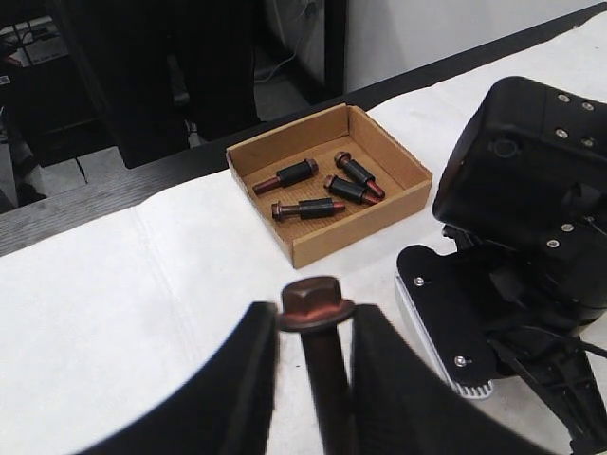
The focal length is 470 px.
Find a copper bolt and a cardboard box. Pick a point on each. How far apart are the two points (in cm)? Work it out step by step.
Copper bolt: at (310, 305), depth ≈ 11.8 cm
Cardboard box: at (356, 232), depth ≈ 43.4 cm
Difference in the image plane ≈ 4.7 cm
Depth difference = 43.4 − 11.8 = 31.6 cm
Distance = √(difference in the image plane² + depth difference²) = √(4.7² + 31.6²) = 31.9 cm
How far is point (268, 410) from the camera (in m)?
0.105
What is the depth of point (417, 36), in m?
1.165
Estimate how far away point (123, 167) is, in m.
1.605
